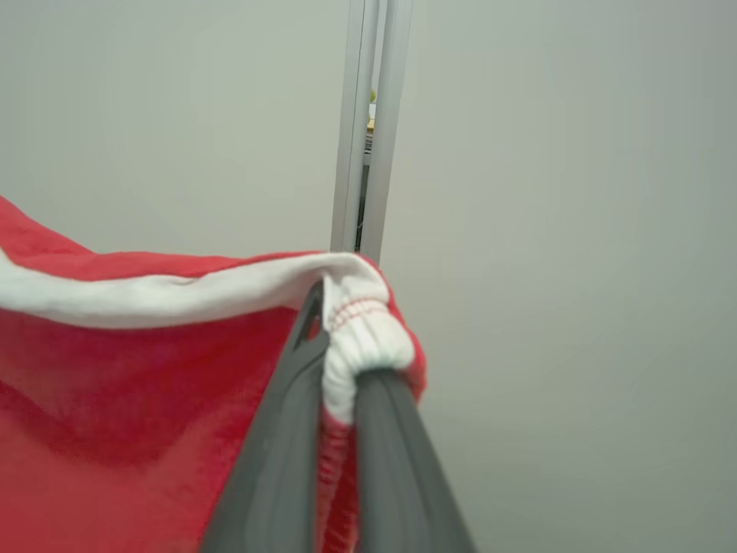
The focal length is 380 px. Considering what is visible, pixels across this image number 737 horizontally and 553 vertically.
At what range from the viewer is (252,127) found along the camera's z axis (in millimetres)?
544

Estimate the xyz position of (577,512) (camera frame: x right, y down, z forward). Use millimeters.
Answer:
(333, 377, 615)

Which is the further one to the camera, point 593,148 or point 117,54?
point 117,54

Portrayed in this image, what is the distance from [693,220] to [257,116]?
1.921 ft

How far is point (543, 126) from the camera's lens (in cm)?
47.7

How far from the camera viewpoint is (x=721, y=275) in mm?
484

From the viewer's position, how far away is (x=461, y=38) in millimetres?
469

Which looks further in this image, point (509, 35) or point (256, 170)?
point (256, 170)

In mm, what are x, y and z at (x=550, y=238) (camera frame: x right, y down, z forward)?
(239, -51, 515)

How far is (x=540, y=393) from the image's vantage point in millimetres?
574

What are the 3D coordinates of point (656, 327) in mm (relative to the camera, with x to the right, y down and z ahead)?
(379, 67, 517)

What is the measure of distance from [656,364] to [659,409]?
0.071 metres

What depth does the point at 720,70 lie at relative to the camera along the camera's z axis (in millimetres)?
420

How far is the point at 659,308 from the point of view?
510 millimetres

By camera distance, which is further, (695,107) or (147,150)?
(147,150)

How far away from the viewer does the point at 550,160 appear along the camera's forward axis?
487 mm

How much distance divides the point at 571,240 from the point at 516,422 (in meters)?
0.287

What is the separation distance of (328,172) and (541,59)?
300 millimetres

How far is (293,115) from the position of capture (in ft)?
1.734

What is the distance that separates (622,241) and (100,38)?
81.0cm

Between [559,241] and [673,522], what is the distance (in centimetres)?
48.0
